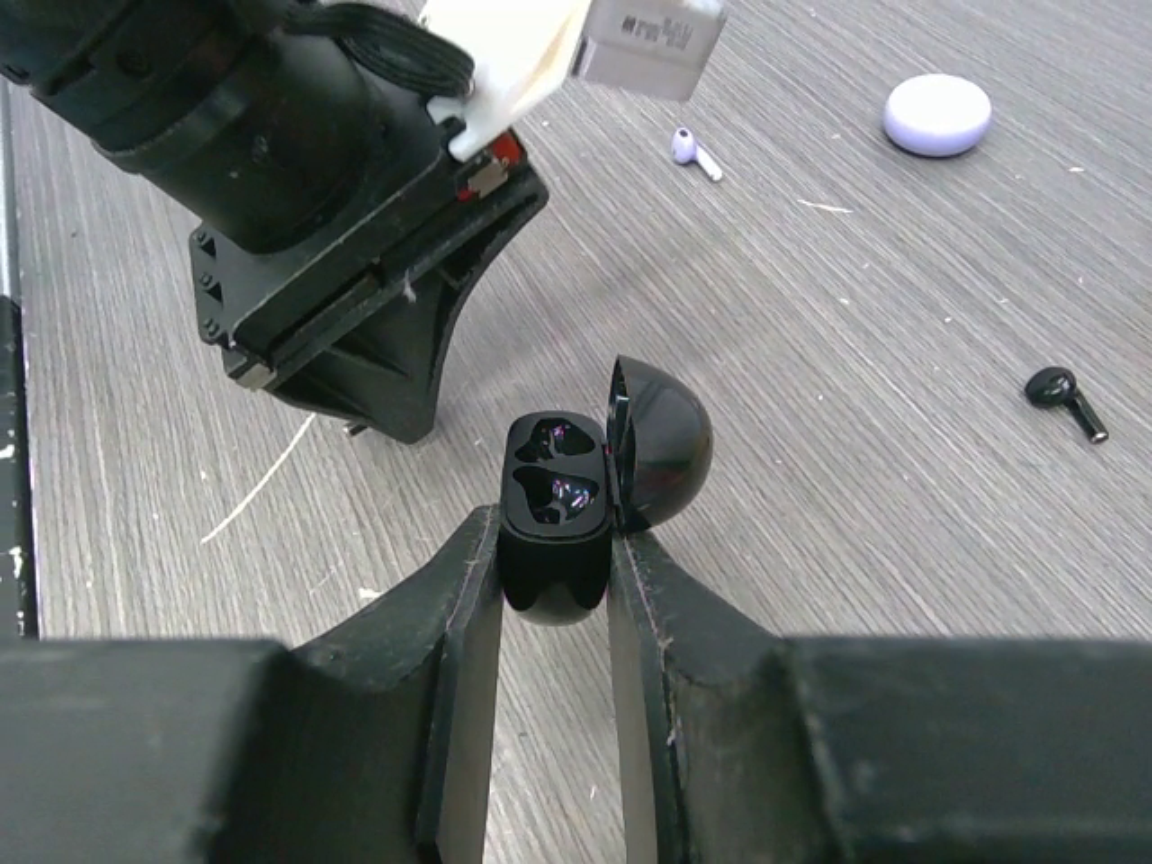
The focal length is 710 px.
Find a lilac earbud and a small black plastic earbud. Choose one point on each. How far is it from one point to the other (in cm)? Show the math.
Lilac earbud: pixel (686, 152), depth ~ 35.5 cm
Small black plastic earbud: pixel (1050, 387), depth ~ 26.3 cm
Difference across the image ~ 17.4 cm
Depth difference = 35.5 - 26.3 = 9.2 cm
Straight-line distance = sqrt(difference across the image**2 + depth difference**2) = sqrt(17.4**2 + 9.2**2) = 19.7 cm
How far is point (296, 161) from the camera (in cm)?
15.9
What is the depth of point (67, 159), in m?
0.413
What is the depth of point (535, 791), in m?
0.212
